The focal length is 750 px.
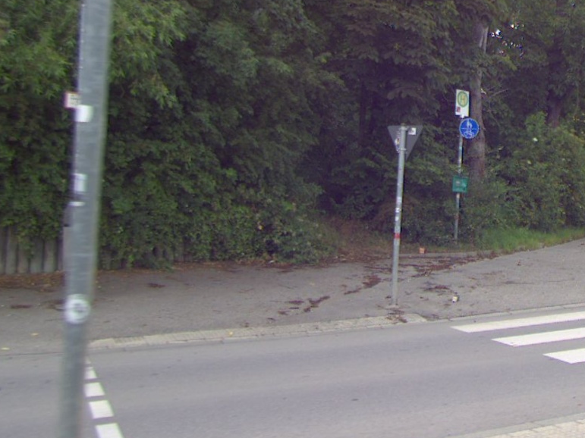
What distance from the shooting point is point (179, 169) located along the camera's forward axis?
13.2 m

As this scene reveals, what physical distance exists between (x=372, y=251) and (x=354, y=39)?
3.95 meters

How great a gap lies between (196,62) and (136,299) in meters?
4.16

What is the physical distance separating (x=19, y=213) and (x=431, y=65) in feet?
23.9

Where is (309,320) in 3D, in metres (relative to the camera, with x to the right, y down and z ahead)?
(0.23, 1.18, 9.30)

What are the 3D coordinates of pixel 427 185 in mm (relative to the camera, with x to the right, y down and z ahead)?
(3016, -717, 16505)

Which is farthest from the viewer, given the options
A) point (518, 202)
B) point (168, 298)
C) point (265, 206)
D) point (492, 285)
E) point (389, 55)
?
point (518, 202)

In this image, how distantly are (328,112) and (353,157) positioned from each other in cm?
317

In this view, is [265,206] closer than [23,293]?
No

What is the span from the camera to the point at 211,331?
28.8ft

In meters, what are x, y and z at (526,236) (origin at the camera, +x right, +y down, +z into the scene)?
(5.64, 0.41, 17.47)

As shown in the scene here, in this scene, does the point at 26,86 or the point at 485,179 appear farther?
the point at 485,179

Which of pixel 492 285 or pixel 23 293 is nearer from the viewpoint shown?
pixel 23 293

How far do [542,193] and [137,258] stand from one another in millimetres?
10886

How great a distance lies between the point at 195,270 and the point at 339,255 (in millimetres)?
2997

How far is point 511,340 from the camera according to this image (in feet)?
25.0

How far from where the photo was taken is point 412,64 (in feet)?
46.7

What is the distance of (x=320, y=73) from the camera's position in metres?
14.3

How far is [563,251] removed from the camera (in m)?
15.5

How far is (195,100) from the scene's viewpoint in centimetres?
1256

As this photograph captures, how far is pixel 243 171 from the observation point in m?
14.4

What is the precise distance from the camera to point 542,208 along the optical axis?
61.8ft

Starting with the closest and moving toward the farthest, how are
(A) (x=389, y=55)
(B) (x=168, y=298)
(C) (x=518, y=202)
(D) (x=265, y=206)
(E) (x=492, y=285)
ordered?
1. (B) (x=168, y=298)
2. (E) (x=492, y=285)
3. (D) (x=265, y=206)
4. (A) (x=389, y=55)
5. (C) (x=518, y=202)
